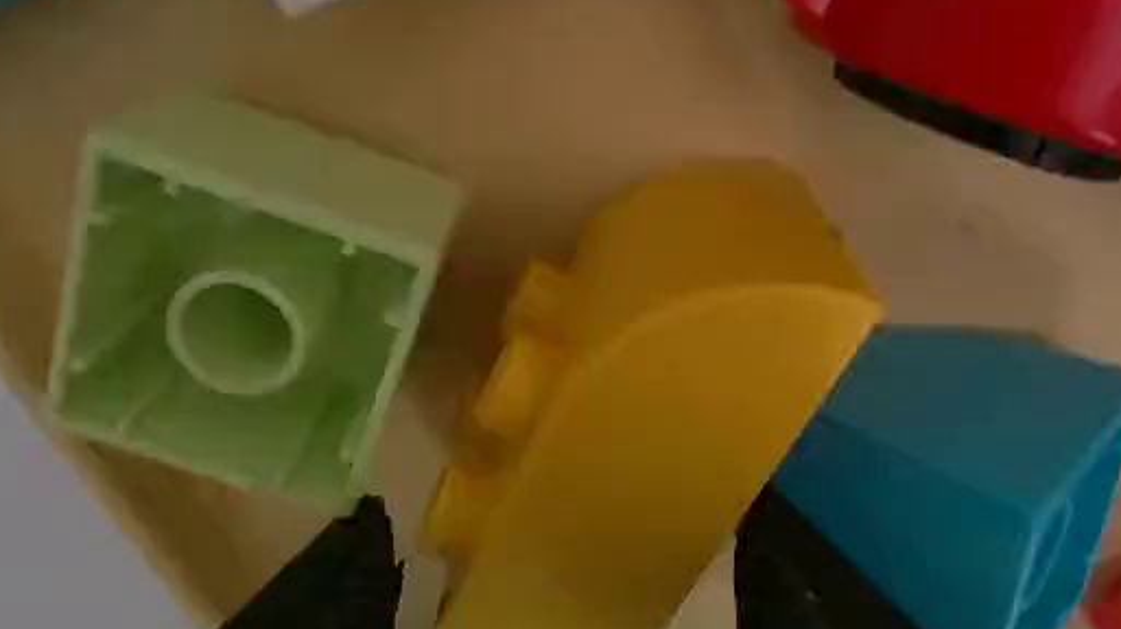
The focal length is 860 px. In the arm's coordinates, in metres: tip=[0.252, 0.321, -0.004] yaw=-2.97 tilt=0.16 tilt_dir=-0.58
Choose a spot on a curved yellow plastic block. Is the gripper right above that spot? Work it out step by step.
Curved yellow plastic block: at (652, 505)
Spot straight below the gripper: (565, 536)
Offset right in the image ≈ 0.009 m
Offset up in the image ≈ 0.016 m
Image right, in the arm's axes = (cos(yaw), sin(yaw)) = (cos(-2.97), sin(-2.97)) = (-0.985, -0.171)
Image up, in the arm's axes = (-sin(yaw), cos(yaw)) = (0.171, -0.985)
Move = offset right × image right + offset up × image up = 0.009 × (-0.985, -0.171) + 0.016 × (0.171, -0.985) = (-0.006, -0.017) m
Target = tip + move = (0.252, 0.321) + (-0.006, -0.017) = (0.246, 0.304) m
Length of the move = √((-0.006)² + (-0.017)²) = 0.018 m
Lined up (within 0.02 m)? 0.018 < 0.02, so yes
